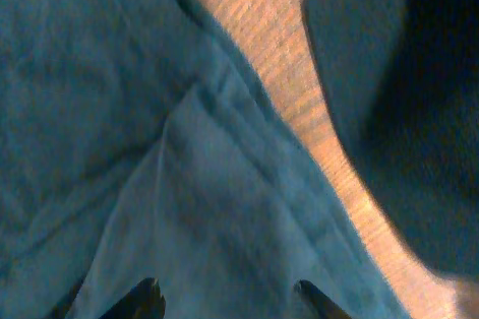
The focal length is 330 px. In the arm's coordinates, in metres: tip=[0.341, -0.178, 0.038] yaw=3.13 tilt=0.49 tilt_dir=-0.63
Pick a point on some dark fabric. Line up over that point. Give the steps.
Dark fabric: pixel (434, 59)
Spot straight below the gripper: (270, 243)
Gap right in the picture ≈ 0.051 m
Gap up in the picture ≈ 0.067 m
Picture right, in the arm's axes = (cos(yaw), sin(yaw)) = (cos(3.13), sin(3.13)) = (-1.000, 0.012)
Picture up, in the arm's axes = (-sin(yaw), cos(yaw)) = (-0.012, -1.000)
Move = gap right × picture right + gap up × picture up = 0.051 × (-1.000, 0.012) + 0.067 × (-0.012, -1.000) = (-0.052, -0.066) m
Target = tip + move = (0.341, -0.178) + (-0.052, -0.066) = (0.289, -0.244) m
Distance to move = √((-0.052)² + (-0.066)²) = 0.084 m
Lined up before moving (within 0.02 m)? 0.084 ≥ 0.02, so no
